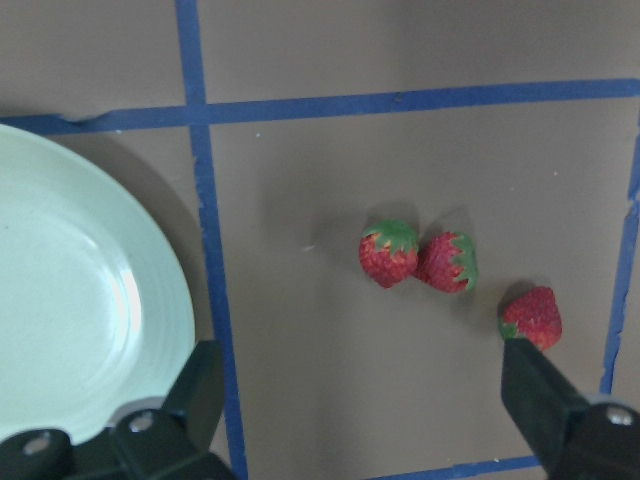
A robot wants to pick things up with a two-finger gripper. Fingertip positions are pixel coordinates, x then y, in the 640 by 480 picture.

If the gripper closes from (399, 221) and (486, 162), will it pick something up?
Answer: No

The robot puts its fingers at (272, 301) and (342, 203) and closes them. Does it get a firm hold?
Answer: No

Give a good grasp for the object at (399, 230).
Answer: [[342, 274], [424, 213]]

